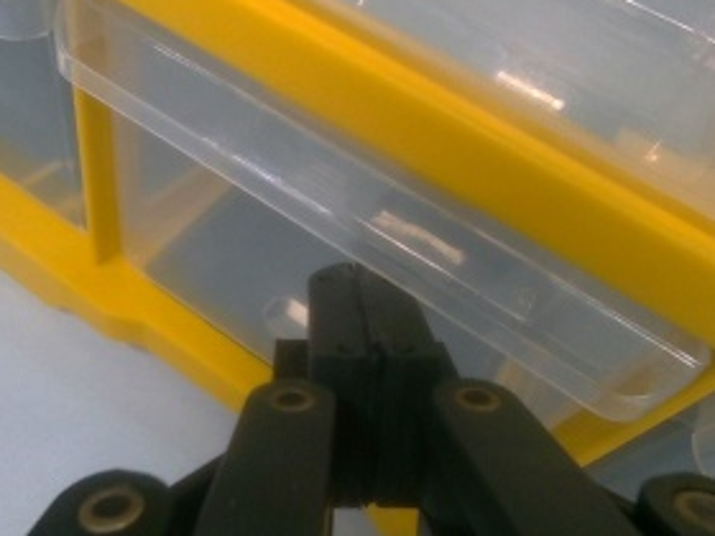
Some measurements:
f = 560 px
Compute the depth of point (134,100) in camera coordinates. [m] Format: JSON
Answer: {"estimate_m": 0.098}
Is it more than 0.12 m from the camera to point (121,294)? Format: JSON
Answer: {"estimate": true}
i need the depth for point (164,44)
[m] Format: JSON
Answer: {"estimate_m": 0.091}
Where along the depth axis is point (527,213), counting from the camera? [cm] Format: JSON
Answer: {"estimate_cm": 7.6}
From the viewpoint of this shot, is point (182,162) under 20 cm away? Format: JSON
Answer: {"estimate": true}
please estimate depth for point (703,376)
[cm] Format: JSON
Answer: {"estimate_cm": 8.1}
